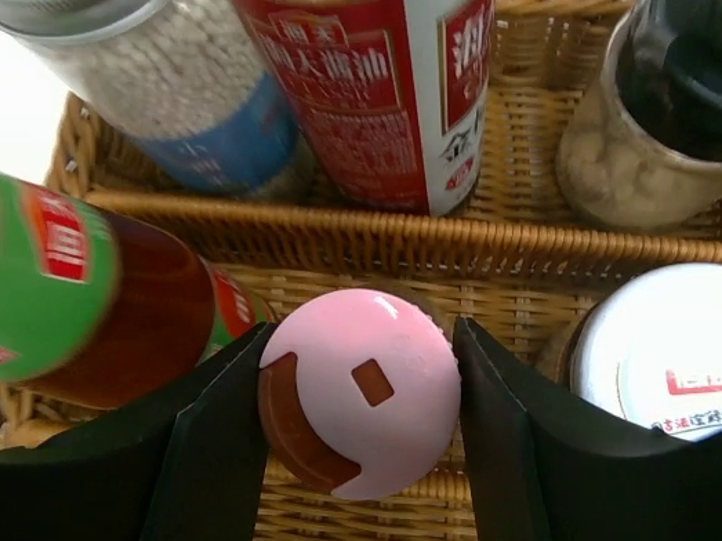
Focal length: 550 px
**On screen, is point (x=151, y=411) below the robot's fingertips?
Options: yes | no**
yes

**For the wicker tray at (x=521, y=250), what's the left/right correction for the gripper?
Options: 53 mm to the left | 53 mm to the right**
53 mm to the right

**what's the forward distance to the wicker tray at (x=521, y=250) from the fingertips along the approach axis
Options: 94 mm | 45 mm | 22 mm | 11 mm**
45 mm

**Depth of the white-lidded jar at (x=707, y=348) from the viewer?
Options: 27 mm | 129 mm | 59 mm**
129 mm

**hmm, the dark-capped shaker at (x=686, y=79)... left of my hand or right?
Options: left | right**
right

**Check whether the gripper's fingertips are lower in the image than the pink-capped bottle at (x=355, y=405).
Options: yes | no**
no

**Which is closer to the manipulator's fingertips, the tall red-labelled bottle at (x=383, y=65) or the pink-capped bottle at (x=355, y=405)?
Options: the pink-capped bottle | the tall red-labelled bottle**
the pink-capped bottle

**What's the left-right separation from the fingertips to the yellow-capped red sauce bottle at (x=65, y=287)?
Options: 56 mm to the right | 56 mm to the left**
56 mm to the left

